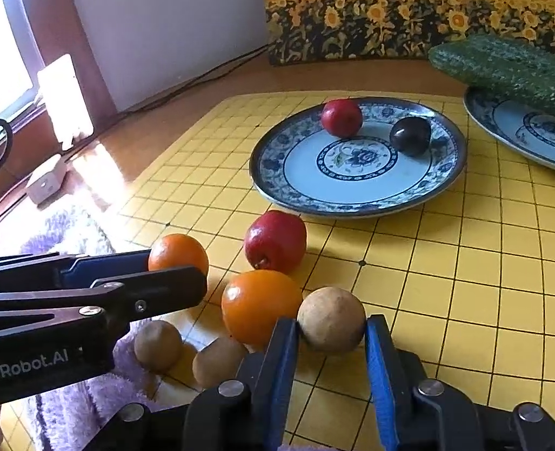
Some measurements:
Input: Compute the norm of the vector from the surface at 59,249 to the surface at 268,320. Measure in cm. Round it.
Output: About 22 cm apart.
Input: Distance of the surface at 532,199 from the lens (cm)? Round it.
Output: The camera is 16 cm from the surface at 532,199.
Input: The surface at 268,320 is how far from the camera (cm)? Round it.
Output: Maybe 13 cm.
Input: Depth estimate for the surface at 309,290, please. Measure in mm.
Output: 161 mm or so.
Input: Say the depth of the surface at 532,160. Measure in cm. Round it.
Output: Roughly 17 cm.
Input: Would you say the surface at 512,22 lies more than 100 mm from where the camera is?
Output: yes
